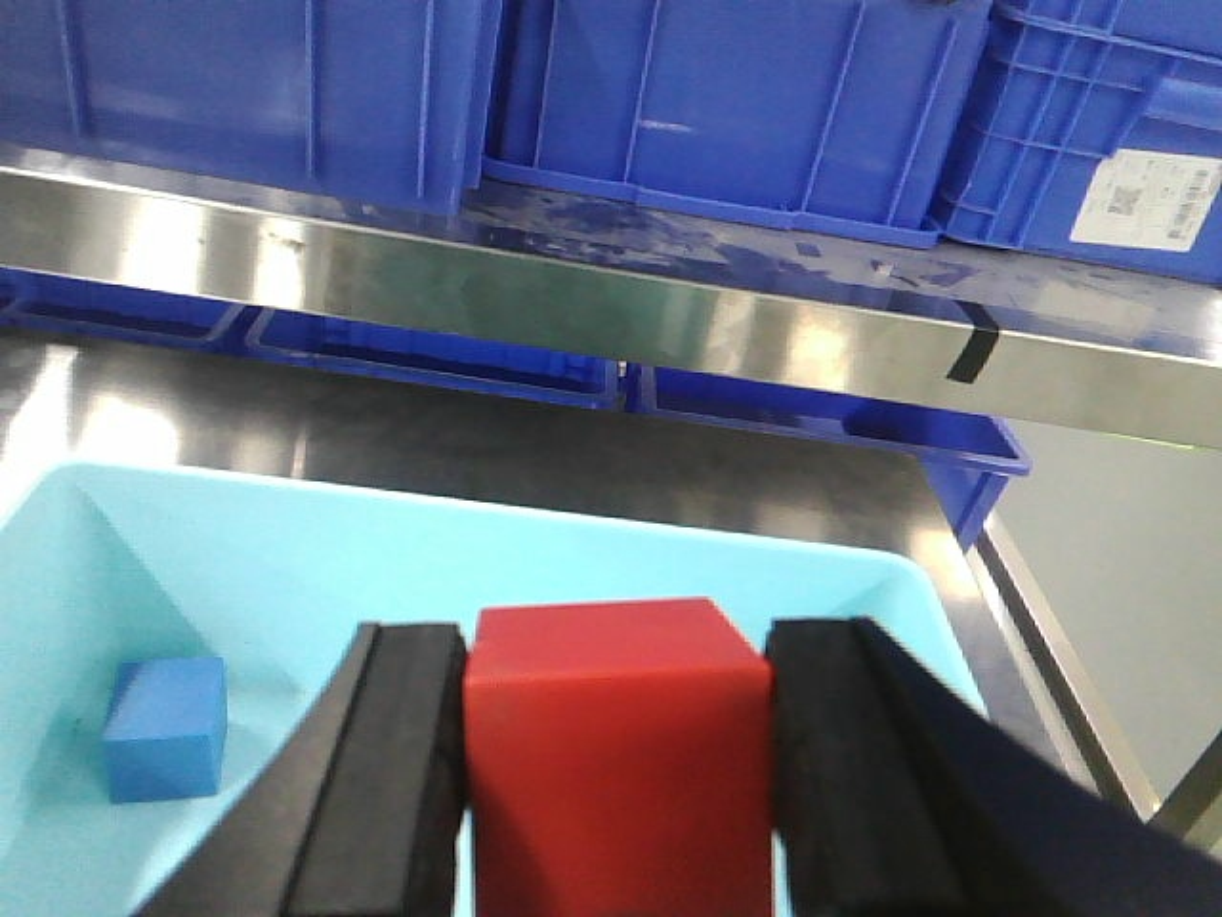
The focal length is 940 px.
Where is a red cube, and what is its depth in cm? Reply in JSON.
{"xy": [621, 759], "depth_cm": 9.7}
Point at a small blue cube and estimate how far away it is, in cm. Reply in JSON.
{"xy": [163, 736], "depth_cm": 31.5}
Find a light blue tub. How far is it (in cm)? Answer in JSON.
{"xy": [125, 562], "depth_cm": 34.6}
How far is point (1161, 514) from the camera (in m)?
1.558
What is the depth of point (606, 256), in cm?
54.6
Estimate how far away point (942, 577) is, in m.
0.518
